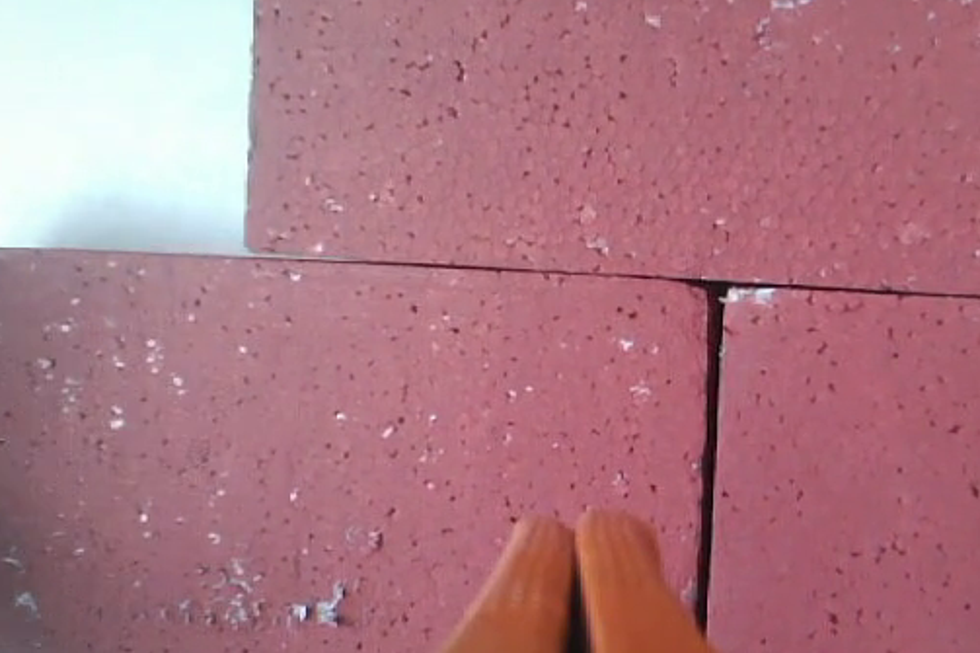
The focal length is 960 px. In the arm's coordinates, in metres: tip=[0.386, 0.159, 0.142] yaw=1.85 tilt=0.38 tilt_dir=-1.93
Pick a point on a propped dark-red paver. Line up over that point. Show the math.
Propped dark-red paver: pixel (250, 474)
Spot straight below the gripper: (718, 409)
Error right in the picture ≈ -0.125 m
Error up in the picture ≈ -0.027 m
Picture right, in the arm's axes = (cos(yaw), sin(yaw)) = (cos(1.85), sin(1.85)) = (-0.276, 0.961)
Picture up, in the arm's axes = (-sin(yaw), cos(yaw)) = (-0.961, -0.276)
Move = error right × picture right + error up × picture up = -0.125 × (-0.276, 0.961) + (-0.027) × (-0.961, -0.276) = (0.060, -0.113) m
Goal = tip + move = (0.386, 0.159) + (0.060, -0.113) = (0.446, 0.046) m
Length of the move = √(0.060² + (-0.113)²) = 0.128 m
Lined up before the move (within 0.02 m)? 0.128 ≥ 0.02, so no
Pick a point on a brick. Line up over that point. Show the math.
Brick: pixel (961, 542)
Spot straight below the gripper: (718, 409)
Error right in the picture ≈ 0.055 m
Error up in the picture ≈ -0.025 m
Picture right, in the arm's axes = (cos(yaw), sin(yaw)) = (cos(1.85), sin(1.85)) = (-0.276, 0.961)
Picture up, in the arm's axes = (-sin(yaw), cos(yaw)) = (-0.961, -0.276)
Move = error right × picture right + error up × picture up = 0.055 × (-0.276, 0.961) + (-0.025) × (-0.961, -0.276) = (0.009, 0.060) m
Goal = tip + move = (0.386, 0.159) + (0.009, 0.060) = (0.395, 0.219) m
Length of the move = √(0.009² + 0.060²) = 0.061 m
Lined up before the move (within 0.02 m)? 0.061 ≥ 0.02, so no
